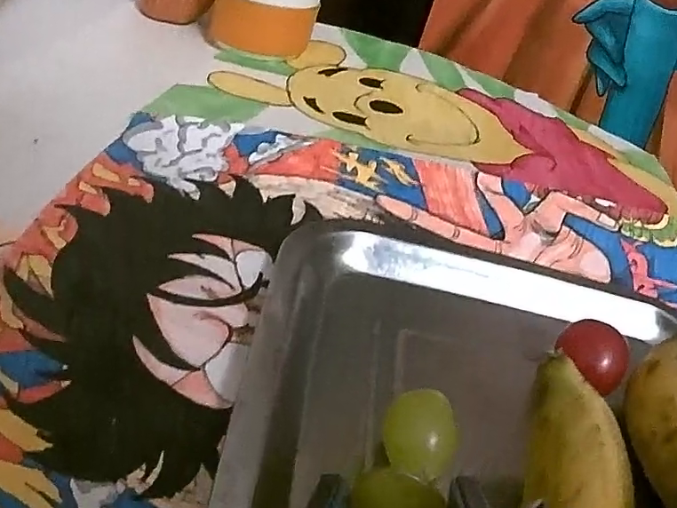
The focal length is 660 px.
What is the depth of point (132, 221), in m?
0.258
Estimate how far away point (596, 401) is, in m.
0.197
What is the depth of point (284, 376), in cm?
20.9
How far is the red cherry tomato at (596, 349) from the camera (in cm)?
26.4
